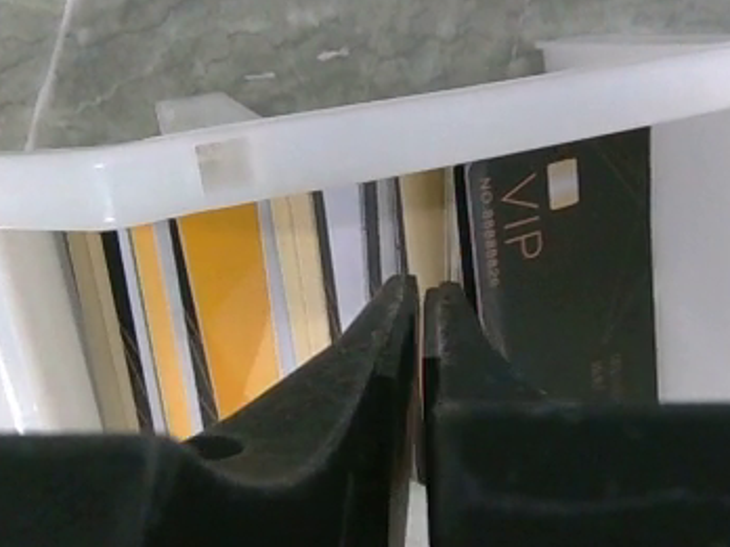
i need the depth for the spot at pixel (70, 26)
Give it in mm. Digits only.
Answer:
173
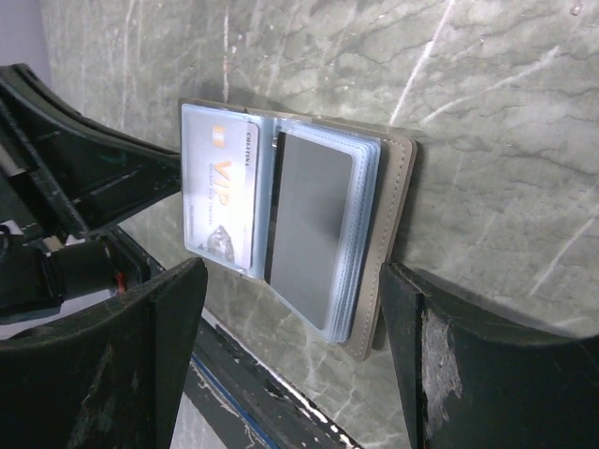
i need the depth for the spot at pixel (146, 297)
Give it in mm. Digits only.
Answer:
102
